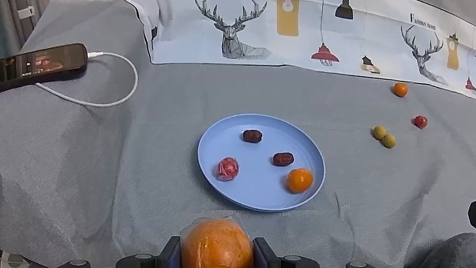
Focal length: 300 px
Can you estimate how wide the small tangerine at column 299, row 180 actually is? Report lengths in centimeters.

roughly 4.2 cm

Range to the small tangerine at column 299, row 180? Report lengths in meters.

roughly 0.424 m

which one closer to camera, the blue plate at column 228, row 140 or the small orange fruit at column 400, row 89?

the blue plate

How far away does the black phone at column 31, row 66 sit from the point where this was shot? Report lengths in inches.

roughly 12.7 in

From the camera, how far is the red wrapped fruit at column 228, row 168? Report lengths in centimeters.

roughly 43.0 cm

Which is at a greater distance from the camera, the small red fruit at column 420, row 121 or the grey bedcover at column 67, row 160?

the small red fruit

